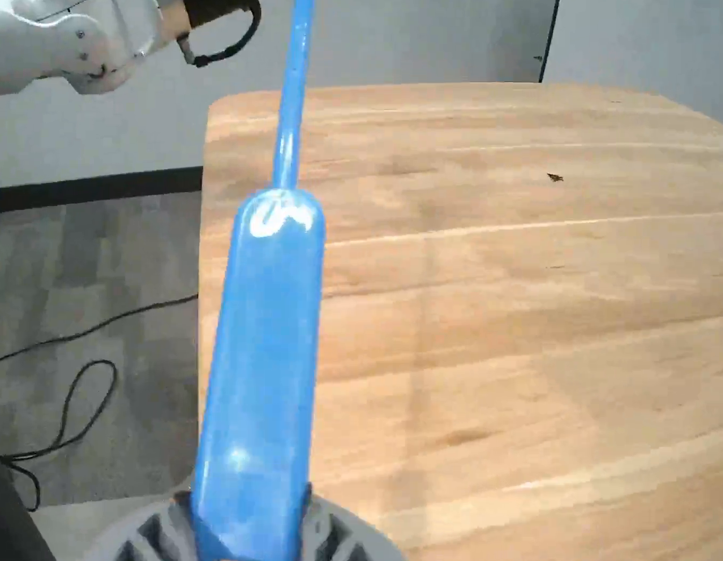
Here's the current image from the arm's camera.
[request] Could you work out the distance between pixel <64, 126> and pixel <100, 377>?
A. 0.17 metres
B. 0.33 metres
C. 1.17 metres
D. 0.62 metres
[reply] C
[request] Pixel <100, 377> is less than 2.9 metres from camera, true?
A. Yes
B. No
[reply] A
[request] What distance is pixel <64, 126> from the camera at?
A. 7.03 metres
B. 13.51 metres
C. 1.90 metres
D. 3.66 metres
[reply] C
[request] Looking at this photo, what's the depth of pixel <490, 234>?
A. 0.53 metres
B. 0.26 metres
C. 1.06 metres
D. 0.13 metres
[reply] A
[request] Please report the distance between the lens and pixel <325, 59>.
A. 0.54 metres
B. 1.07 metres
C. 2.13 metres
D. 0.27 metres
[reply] C
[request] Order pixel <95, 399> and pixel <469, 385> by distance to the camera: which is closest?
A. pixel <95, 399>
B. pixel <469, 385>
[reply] B
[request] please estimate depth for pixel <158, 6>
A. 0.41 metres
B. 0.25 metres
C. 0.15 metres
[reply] A
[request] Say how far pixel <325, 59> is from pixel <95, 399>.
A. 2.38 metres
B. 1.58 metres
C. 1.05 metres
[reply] B
